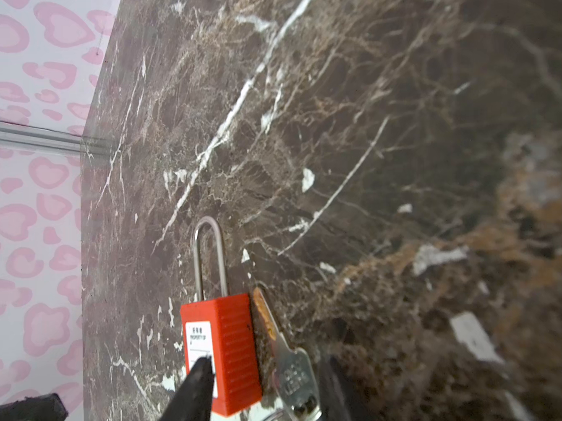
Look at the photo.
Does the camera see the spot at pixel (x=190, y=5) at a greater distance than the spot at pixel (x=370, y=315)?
yes
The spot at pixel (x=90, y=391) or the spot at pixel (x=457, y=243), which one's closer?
spot at pixel (x=457, y=243)
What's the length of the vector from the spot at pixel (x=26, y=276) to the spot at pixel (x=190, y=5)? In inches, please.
24.0
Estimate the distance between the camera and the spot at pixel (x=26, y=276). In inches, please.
20.8
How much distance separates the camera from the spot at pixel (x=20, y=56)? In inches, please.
17.2
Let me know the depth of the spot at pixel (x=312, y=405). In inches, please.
4.2
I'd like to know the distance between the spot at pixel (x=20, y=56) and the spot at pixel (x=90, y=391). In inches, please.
20.6
